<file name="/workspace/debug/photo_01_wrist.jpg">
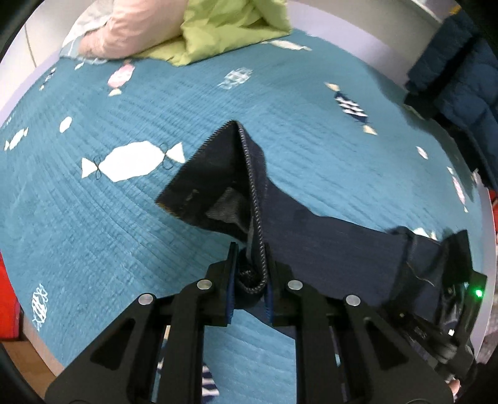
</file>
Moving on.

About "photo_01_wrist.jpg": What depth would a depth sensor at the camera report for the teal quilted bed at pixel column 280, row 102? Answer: ~31.3 cm
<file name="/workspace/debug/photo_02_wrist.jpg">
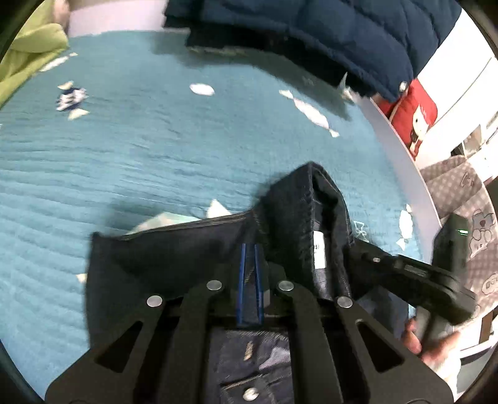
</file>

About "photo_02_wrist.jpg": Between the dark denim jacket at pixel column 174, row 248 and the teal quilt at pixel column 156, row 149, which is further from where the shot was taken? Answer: The teal quilt
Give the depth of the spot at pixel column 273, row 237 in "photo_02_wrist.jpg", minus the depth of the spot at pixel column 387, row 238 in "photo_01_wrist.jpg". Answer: -3.1 cm
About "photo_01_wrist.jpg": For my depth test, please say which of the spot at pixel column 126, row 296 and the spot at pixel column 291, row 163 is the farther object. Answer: The spot at pixel column 291, row 163
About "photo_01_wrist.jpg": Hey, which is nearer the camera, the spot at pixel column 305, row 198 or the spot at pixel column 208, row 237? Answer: The spot at pixel column 208, row 237
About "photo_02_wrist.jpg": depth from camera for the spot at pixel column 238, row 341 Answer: ~13.5 cm
